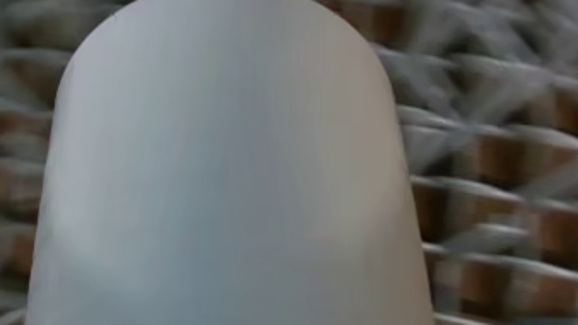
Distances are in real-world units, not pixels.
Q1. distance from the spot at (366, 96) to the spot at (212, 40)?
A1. Around 28 mm, point to point.

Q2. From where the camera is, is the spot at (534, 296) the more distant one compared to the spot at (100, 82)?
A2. Yep

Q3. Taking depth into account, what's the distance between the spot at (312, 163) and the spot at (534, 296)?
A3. It's about 286 mm.

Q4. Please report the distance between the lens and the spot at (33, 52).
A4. It's 354 mm away.

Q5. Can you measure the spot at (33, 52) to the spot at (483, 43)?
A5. I'd say 283 mm.

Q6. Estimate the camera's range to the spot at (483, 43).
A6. Its depth is about 357 mm.

